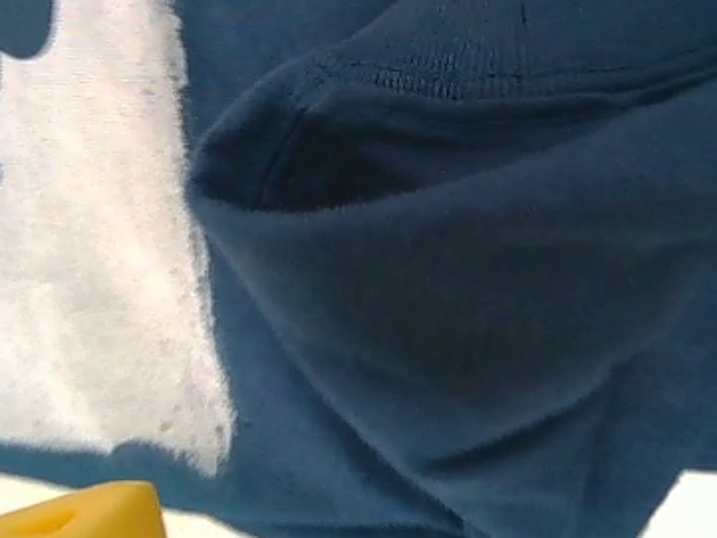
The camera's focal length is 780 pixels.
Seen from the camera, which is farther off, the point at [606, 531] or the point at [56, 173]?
The point at [56, 173].
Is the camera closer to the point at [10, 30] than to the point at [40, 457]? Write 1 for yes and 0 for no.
1
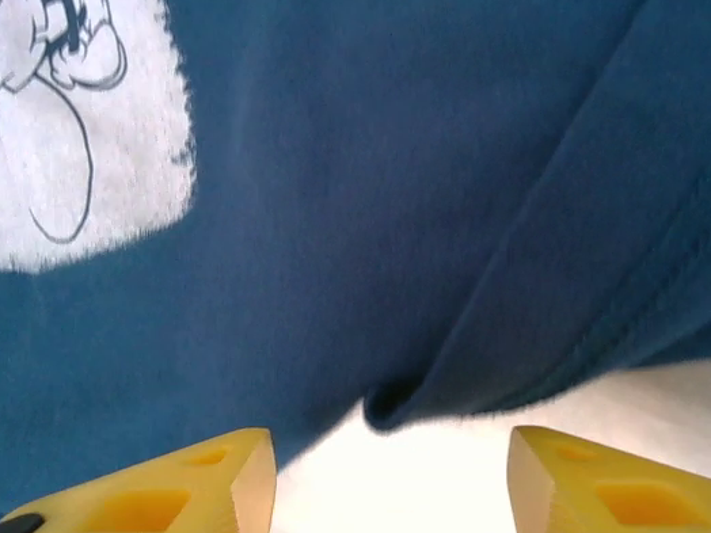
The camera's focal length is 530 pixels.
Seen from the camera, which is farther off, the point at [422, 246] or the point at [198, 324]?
The point at [198, 324].
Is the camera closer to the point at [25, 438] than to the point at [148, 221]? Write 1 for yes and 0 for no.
0
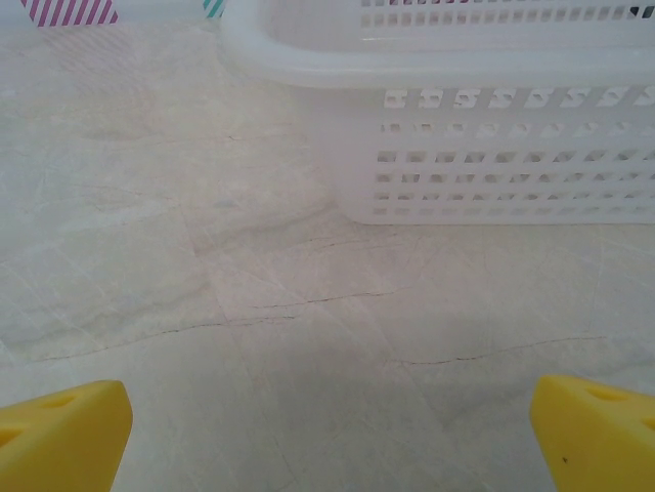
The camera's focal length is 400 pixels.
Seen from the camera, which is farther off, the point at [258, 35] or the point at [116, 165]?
The point at [116, 165].
